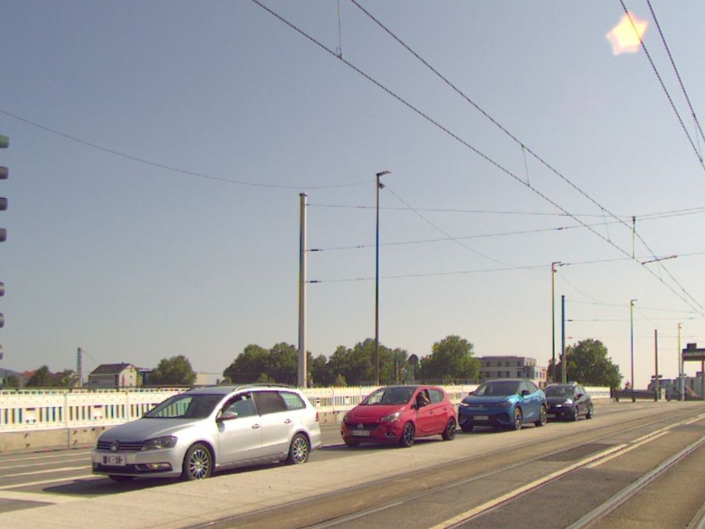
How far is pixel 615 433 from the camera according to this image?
18.8 metres

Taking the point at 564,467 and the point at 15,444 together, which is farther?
the point at 15,444

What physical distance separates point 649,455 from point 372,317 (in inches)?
1090

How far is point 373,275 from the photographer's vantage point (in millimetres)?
41175

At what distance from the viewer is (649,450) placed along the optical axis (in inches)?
557

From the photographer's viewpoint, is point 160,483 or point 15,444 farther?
point 15,444

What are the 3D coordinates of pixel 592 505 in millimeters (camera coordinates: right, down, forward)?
(2681, 2586, 8438)

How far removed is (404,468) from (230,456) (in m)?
2.80

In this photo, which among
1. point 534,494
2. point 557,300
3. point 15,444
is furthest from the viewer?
point 557,300

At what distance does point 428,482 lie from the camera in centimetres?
1020

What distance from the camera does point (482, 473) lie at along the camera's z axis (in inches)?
437

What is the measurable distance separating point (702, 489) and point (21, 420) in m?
16.1

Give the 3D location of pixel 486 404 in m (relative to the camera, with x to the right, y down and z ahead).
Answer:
(4.12, 4.16, 23.55)

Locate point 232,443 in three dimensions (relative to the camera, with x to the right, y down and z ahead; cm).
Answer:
(-194, 276, 1209)

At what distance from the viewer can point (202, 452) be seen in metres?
11.5

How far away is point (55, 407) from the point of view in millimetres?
19969

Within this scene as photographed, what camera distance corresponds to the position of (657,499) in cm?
878

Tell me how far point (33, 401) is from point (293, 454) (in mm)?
9306

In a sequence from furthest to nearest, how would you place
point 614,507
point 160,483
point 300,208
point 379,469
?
point 300,208, point 379,469, point 160,483, point 614,507

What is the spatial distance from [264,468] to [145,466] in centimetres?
183

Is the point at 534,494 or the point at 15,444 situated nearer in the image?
the point at 534,494

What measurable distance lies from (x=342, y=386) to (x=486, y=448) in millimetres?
17301

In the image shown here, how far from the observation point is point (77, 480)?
39.3 ft
